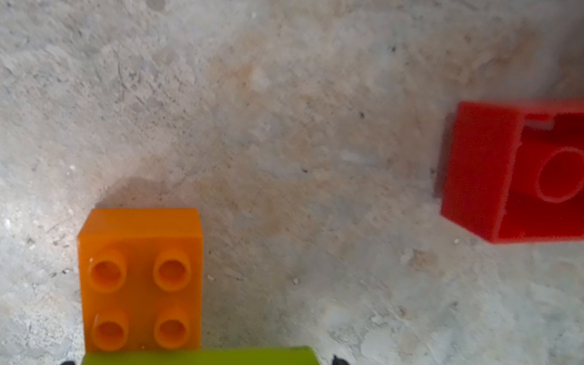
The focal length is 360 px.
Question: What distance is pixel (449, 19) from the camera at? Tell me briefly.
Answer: Maybe 4.4 inches.

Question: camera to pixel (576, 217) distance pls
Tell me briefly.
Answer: The camera is 4.5 inches from pixel (576, 217).

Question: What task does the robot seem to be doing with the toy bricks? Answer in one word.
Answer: Stacking

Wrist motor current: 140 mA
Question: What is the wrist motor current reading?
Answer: 140 mA

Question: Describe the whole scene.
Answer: An orange toy brick with four studs facing the camera sits on a mottled grey and beige surface at the lower left. A red brick at the right edge shows its hollow underside, and part of a lime green object is visible along the bottom edge.

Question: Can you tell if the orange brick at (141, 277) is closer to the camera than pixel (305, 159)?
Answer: Yes.

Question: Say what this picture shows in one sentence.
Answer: The picture shows an orange toy brick, a red toy brick and part of a lime green object on a mottled grey and beige surface.

